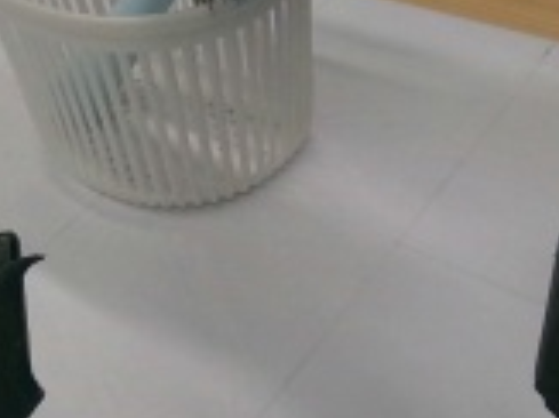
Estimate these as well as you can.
**Can you see whether pixel (468, 399) or pixel (420, 97) is farther from the camera?**
pixel (420, 97)

**I'm trying to tell which is farther from the camera, pixel (457, 59) or pixel (80, 162).**
pixel (457, 59)

**What's the camera depth reading for pixel (224, 87)? Give it in centimetres. Leave out the unit.**
26.4

**am i right that pixel (324, 275) is further from camera than pixel (454, 104)
True or false?**
false

**How far does pixel (80, 162) sit from pixel (224, 87)? Give it in centimetres. Leave out the unit.**
7.6

**How much distance lies between pixel (454, 104) and pixel (420, 97), point to point? Give it in centimetres. Leave out the unit.**
1.6

